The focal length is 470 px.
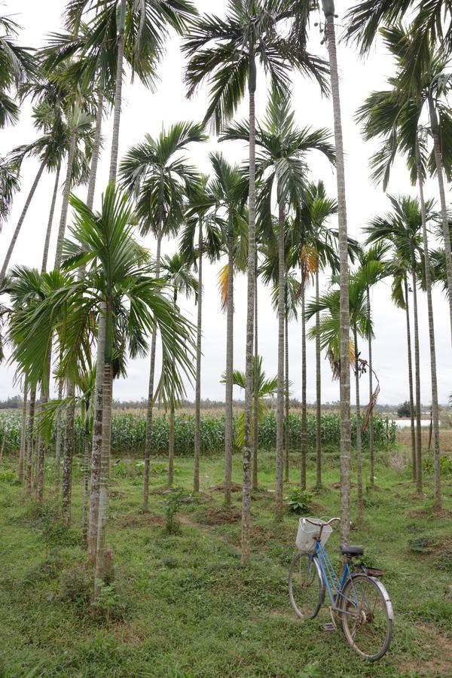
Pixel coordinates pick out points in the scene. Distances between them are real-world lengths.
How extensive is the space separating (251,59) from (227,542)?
346 inches

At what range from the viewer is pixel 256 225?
10.6 meters

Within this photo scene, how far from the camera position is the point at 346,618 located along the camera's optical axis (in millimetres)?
4605

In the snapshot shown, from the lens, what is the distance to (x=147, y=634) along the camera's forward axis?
4770 mm

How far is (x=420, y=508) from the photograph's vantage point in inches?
437

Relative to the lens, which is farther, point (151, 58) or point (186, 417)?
point (186, 417)

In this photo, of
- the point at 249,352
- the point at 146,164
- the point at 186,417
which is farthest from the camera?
the point at 186,417

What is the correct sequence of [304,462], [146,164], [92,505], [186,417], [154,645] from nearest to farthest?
1. [154,645]
2. [92,505]
3. [146,164]
4. [304,462]
5. [186,417]

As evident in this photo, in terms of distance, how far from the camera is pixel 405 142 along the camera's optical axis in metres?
10.7

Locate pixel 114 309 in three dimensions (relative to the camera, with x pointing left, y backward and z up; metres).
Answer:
(1.36, -5.64, 0.36)

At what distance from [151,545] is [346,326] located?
552cm

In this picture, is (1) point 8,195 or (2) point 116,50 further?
(1) point 8,195

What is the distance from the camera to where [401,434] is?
96.4ft

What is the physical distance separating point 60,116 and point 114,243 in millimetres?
8508

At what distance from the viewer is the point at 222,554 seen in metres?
7.92

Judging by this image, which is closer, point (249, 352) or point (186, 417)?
point (249, 352)

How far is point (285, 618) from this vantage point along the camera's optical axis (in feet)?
17.3

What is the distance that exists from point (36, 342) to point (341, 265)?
12.1ft

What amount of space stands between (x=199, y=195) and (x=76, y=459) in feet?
42.3

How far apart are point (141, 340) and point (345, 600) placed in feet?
14.7

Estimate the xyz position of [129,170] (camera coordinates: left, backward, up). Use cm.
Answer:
(239, -1147, 415)

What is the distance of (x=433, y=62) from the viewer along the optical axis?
9.66m

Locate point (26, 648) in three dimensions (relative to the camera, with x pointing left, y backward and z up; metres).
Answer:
(1.86, -4.36, -2.89)
